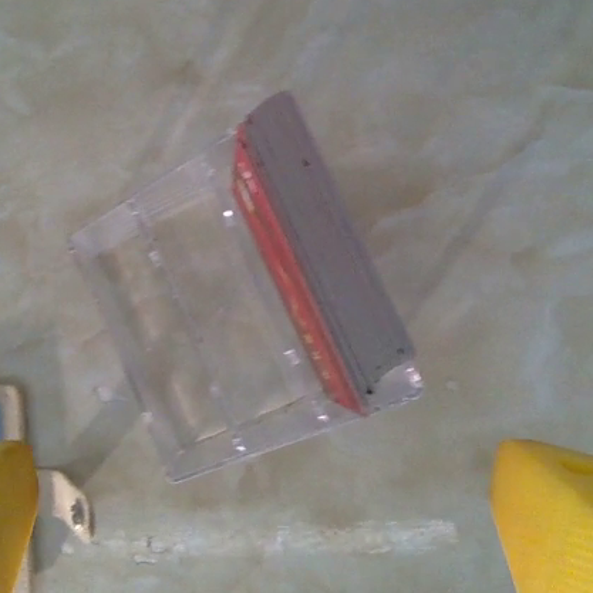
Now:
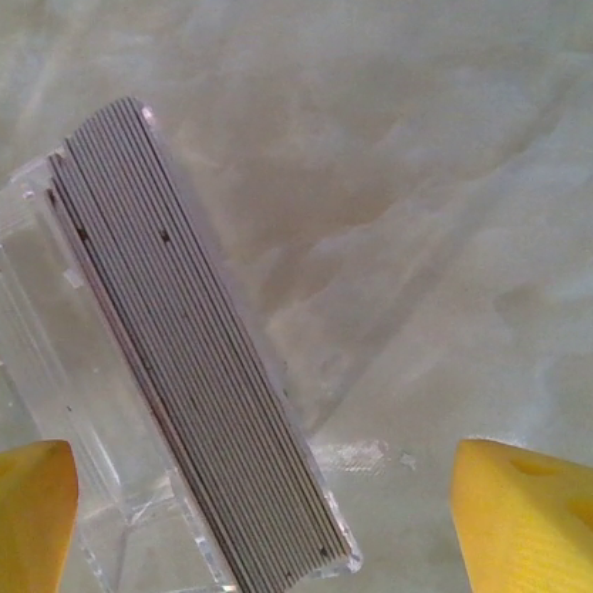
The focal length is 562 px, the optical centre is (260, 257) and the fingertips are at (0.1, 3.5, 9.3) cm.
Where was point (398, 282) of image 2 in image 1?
[439, 247]
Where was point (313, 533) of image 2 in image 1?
[395, 338]
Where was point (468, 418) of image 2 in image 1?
[497, 350]
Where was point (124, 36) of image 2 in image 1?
[243, 86]
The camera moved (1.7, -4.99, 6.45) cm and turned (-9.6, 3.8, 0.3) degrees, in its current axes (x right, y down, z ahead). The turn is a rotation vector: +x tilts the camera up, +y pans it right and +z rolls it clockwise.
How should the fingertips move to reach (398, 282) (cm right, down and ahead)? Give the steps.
Same point in image 1: (439, 247)
Lens distortion: small
Corrected for the turn = (439, 247) rotated by (9.6, -3.8, -0.3) degrees = (401, 152)
Disparity in y = 152 - 282 = -130 px
Pixels from centre = 152 - 257 = -105 px
Depth = (focal length * move down - pixels from centre * move ahead) / disparity = (562 * (-4.99) - (-105) * 6.45) / (-130) = (-2804.38 - (-677.25)) / (-130) = -2127.13 / (-130) = 16.4 cm
Right of the camera = (x - centre x) * depth / focal length = (398 - 260) * 16.4 / 562 = 4.0 cm
Down from the camera = (y - centre y) * depth / focal length = (282 - 257) * 16.4 / 562 = 0.7 cm
From the fingertips = (right, down, depth) - fingertips = (4.0, 0.7, 16.4) - (0.1, 3.5, 9.3) = (3.9, -2.8, 7.1) cm
Is that point where the fingertips would close? no
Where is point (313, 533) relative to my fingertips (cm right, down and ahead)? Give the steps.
Same point in image 1: (395, 338)
Lens distortion: small
Corrected for the turn = (395, 338) rotated by (9.6, -3.8, -0.3) degrees = (355, 242)
Disparity in y = 242 - 533 = -291 px
Pixels from centre = 242 - 257 = -15 px
Depth = (focal length * move down - pixels from centre * move ahead) / disparity = (562 * (-4.99) - (-15) * 6.45) / (-291) = (-2804.38 - (-96.75)) / (-291) = -2707.63 / (-291) = 9.3 cm
Right of the camera = (x - centre x) * depth / focal length = (313 - 260) * 9.3 / 562 = 0.9 cm
Down from the camera = (y - centre y) * depth / focal length = (533 - 257) * 9.3 / 562 = 4.6 cm
From the fingertips = (right, down, depth) - fingertips = (0.9, 4.6, 9.3) - (0.1, 3.5, 9.3) = (0.8, 1.1, 0.0) cm
Is that point where the fingertips would close? yes
